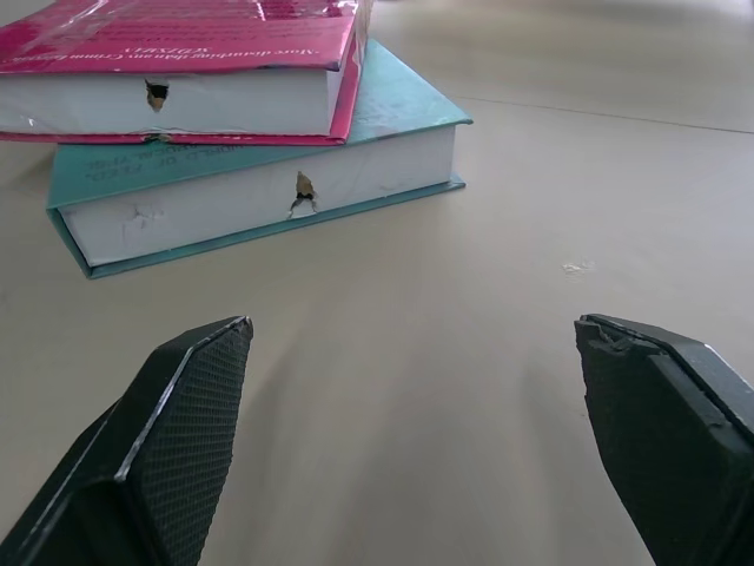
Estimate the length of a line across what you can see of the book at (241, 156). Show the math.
Physical size ≈ 16.5 cm
Endpoints: (49, 205), (453, 104)
Apparent size = √((453 − 49)² + (205 − 104)²) = 416 px
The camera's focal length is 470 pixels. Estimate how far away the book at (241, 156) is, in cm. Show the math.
Depth = focal length × physical size ÷ apparent size = 470 × 16.5 ÷ 416 = 18.6 cm
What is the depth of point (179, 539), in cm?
6.5
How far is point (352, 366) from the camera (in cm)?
14.7
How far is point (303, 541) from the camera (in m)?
0.108
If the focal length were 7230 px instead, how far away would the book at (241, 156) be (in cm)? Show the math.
Depth = focal length × physical size ÷ apparent size = 7230 × 16.5 ÷ 416 = 286.8 cm
